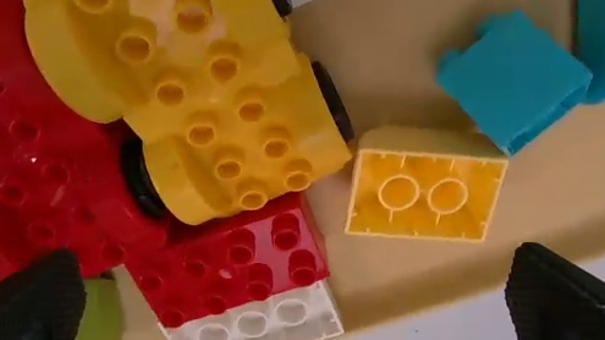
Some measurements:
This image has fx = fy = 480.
**Question:** If the robot was trying to centre the blue brick at (x=517, y=82), did its aim overshoot to the right?
**Answer:** No.

**Question:** If you counted objects on each side of the photo's vertical midline, which side's count, right or left, would include the blue brick at (x=517, y=82)?
**Answer:** Right.

